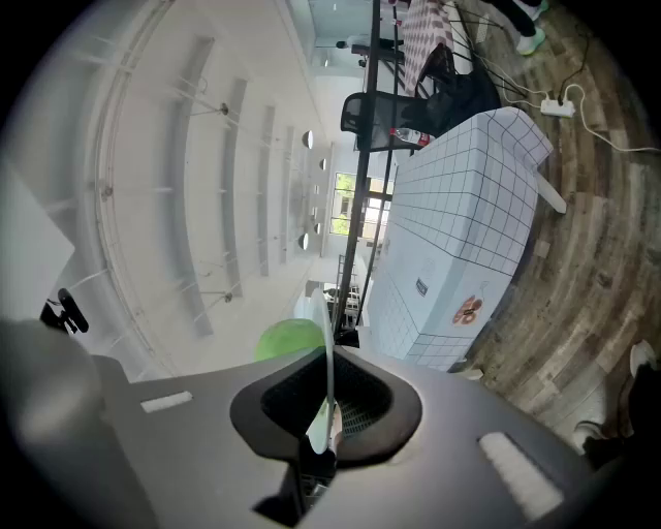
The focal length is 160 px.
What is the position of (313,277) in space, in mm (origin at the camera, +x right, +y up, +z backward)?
(-687, -437, -5817)

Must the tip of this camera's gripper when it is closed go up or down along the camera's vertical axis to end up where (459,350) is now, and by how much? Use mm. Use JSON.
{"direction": "down", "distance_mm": 323}

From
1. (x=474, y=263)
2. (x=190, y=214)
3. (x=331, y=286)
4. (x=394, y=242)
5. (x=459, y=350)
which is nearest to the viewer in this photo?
(x=474, y=263)

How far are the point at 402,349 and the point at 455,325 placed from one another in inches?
9.86

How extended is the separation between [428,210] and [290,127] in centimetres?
562.8

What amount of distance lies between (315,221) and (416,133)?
6.156 metres

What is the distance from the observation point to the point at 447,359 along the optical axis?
1.793 feet

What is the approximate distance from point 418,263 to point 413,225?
202 mm

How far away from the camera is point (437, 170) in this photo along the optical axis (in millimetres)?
483

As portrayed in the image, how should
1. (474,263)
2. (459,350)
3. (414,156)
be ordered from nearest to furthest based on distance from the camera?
(474,263), (459,350), (414,156)

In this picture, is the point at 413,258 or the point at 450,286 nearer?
the point at 450,286

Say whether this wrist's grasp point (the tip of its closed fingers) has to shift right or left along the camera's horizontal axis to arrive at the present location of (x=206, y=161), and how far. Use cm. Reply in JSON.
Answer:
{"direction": "left", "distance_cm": 230.4}

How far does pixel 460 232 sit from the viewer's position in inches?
14.74

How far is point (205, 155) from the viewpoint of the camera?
2012 millimetres

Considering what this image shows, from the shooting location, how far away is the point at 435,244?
0.503 m

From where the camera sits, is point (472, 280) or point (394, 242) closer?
point (472, 280)

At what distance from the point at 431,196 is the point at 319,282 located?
17.743ft

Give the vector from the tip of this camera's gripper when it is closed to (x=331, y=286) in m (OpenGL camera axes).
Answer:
(-0.020, -0.733, -5.701)

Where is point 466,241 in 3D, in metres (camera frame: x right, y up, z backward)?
(0.396, 0.072, -0.373)

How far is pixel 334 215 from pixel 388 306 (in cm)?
605.4

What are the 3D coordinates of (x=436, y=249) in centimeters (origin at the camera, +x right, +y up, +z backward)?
(37.2, 5.8, -49.3)

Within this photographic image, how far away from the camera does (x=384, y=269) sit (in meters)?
1.058

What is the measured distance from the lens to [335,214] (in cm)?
642.5

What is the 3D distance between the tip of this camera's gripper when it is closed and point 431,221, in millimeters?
629

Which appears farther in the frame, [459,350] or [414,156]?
[414,156]

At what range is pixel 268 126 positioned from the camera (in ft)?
10.470

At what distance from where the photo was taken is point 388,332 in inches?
31.81
